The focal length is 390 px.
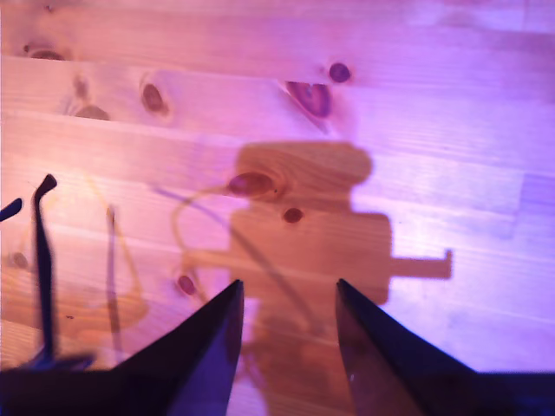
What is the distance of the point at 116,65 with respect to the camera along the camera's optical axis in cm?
32.7

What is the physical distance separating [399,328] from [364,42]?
0.242 meters

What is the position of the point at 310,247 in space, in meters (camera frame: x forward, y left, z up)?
(0.292, -0.021, -0.028)

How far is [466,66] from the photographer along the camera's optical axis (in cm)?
27.0

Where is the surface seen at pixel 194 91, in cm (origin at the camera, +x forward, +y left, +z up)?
(31.3, 7.0, 9.4)

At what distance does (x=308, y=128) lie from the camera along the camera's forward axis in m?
0.293

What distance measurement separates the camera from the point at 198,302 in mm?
311

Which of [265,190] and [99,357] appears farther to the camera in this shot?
[99,357]

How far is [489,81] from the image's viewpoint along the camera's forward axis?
10.51 inches

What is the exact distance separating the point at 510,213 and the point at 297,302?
0.523 feet

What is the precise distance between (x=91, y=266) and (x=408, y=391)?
1.040ft

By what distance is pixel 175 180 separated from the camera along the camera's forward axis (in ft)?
1.036

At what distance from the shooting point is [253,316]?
30.1 centimetres

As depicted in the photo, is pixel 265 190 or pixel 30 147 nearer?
pixel 265 190

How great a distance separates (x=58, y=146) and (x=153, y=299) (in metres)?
0.156

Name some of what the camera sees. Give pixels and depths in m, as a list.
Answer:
- knotty pine counter [417, 130]: 0.277 m

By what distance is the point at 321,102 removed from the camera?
29.1 cm

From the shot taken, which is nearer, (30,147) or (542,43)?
(542,43)
